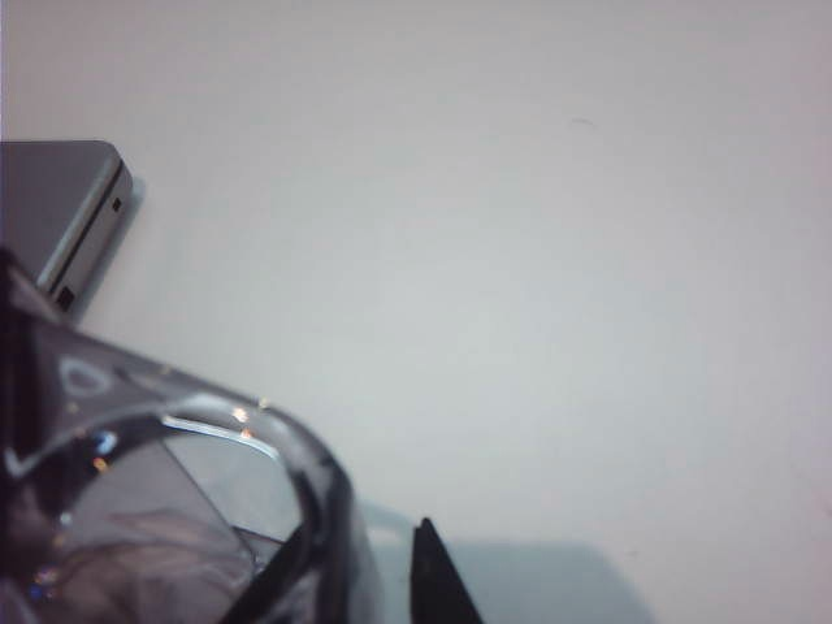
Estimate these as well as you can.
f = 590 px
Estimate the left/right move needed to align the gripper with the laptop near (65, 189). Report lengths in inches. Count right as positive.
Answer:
-4.6
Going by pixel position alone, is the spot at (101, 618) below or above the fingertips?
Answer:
Below
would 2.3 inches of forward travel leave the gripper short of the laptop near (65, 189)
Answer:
Yes
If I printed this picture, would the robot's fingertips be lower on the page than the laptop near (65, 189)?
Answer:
Yes
